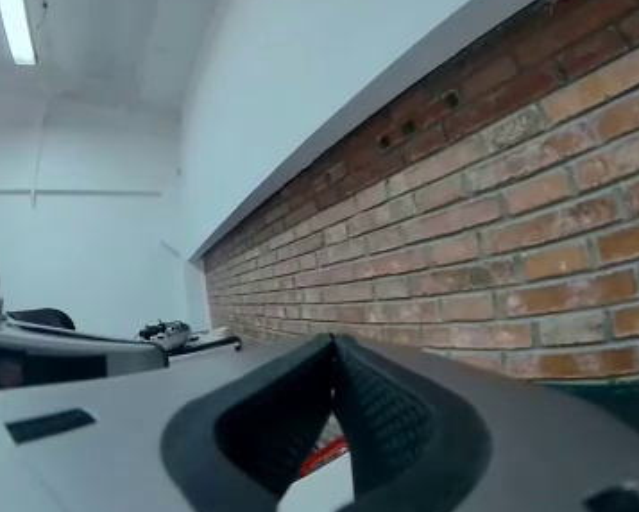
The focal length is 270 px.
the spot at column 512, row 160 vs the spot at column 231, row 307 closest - the spot at column 512, row 160
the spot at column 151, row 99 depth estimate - 7.9 feet
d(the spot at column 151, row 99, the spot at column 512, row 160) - 11.0 feet
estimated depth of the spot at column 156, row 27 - 5.1 feet
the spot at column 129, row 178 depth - 7.8 feet
